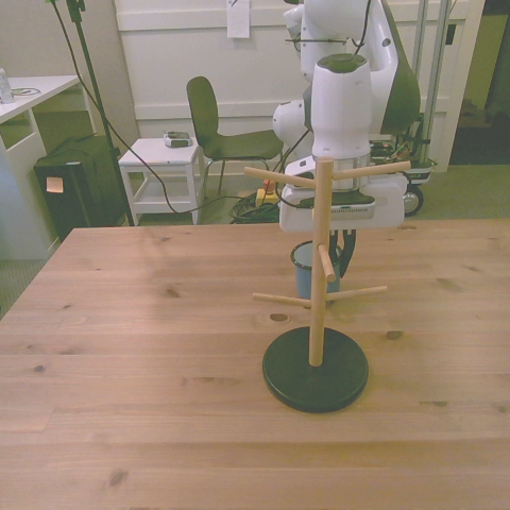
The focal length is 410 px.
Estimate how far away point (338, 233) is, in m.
0.673
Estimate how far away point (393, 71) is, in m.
0.625
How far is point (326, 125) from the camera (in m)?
0.566
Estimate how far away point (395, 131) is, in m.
0.648
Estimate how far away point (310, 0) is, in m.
0.711
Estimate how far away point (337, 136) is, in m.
0.570
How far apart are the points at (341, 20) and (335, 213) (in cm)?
34.3
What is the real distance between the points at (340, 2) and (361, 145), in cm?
28.6
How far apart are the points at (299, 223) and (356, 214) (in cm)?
9.1
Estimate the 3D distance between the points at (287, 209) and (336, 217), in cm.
7.9
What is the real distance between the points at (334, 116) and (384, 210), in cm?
17.4
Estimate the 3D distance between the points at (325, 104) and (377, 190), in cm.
15.6
